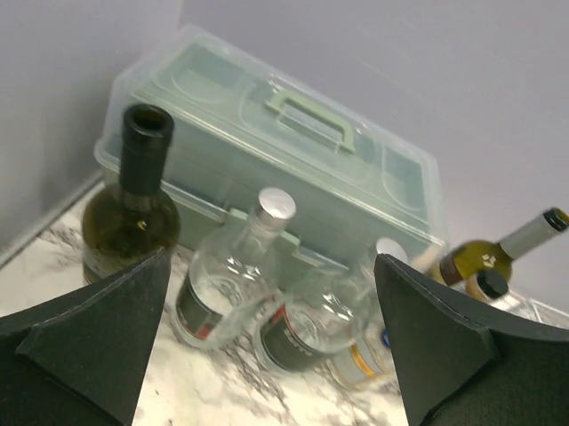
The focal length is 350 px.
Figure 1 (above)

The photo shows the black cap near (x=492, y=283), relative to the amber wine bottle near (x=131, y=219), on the right.
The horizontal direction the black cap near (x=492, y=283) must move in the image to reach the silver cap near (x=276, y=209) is left.
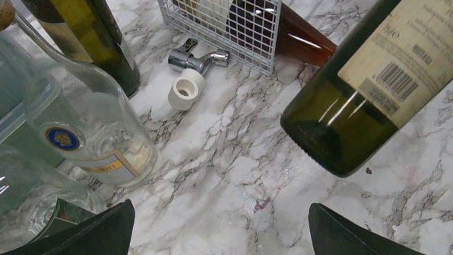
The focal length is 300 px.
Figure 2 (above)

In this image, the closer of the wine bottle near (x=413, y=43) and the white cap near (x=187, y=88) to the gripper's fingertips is the wine bottle.
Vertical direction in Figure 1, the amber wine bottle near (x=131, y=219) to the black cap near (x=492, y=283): down.
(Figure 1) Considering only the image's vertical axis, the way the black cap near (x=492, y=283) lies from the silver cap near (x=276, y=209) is down.
